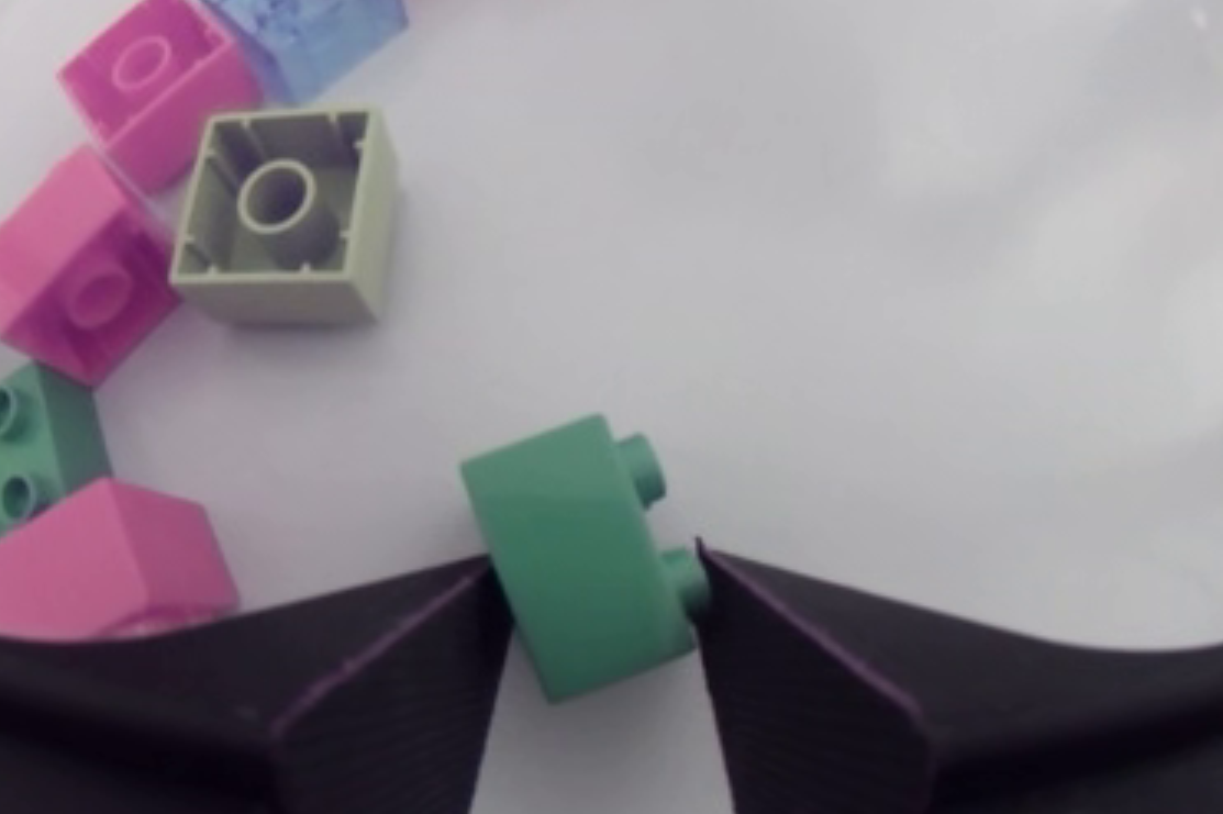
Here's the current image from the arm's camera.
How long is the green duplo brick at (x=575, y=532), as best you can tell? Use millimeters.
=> 31
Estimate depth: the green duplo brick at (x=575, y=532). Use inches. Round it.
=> 3
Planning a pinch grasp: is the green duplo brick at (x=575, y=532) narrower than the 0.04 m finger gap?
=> Yes.
